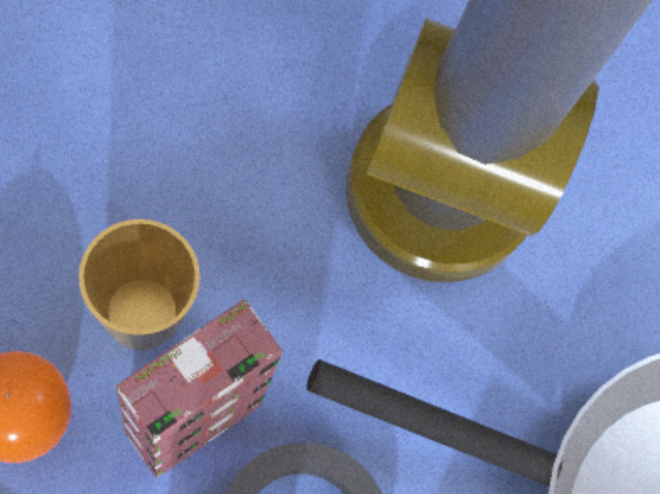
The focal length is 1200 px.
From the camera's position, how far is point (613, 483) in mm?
824

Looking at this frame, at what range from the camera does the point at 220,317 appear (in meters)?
0.66

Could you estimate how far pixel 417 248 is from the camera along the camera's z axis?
2.706ft

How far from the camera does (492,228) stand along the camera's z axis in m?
0.84

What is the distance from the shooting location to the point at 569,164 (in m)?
0.72

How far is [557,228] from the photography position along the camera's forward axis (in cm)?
88.1

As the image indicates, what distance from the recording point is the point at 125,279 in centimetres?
81.6

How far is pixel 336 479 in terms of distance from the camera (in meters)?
0.78
